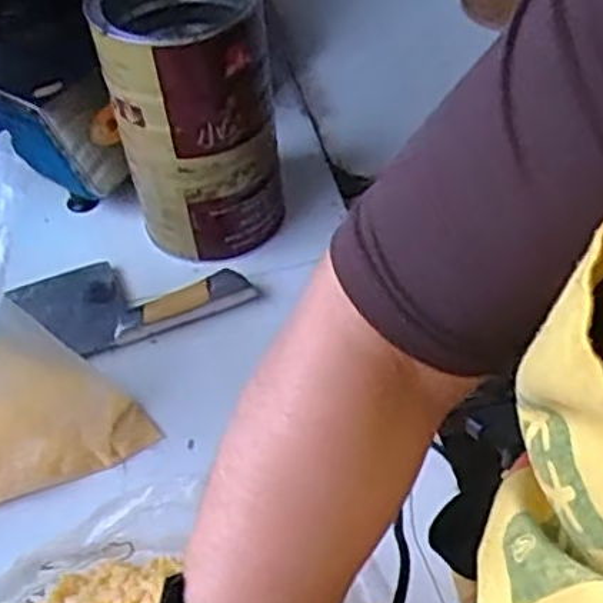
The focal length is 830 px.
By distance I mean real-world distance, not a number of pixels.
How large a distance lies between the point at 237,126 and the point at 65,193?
0.228 meters

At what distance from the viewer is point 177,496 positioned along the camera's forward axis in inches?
15.95

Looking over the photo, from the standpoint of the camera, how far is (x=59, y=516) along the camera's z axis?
575 mm

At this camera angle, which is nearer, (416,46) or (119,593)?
(119,593)

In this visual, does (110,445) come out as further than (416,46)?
No

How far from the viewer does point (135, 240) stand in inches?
29.33

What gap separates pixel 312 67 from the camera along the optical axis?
92.3 centimetres

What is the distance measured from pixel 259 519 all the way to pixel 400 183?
0.133 metres

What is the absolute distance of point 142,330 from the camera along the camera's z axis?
26.32 inches

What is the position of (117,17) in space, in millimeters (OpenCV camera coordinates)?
(-139, -212, 662)

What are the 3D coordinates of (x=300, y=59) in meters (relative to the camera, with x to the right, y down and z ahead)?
(-0.001, -0.252, 0.920)

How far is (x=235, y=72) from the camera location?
60.9 cm

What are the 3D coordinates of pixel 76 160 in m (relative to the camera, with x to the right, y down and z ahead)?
(-0.195, -0.119, 0.739)

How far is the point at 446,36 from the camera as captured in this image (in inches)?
40.19

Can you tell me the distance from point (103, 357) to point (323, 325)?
1.244ft

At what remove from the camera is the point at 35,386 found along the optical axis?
0.613 m

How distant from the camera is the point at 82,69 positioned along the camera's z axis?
2.811 feet

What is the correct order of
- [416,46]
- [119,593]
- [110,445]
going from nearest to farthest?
[119,593] → [110,445] → [416,46]

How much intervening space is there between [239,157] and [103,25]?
135 mm

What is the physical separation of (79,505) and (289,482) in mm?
322

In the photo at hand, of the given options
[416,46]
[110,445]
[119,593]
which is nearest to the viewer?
[119,593]

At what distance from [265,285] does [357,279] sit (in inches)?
16.04
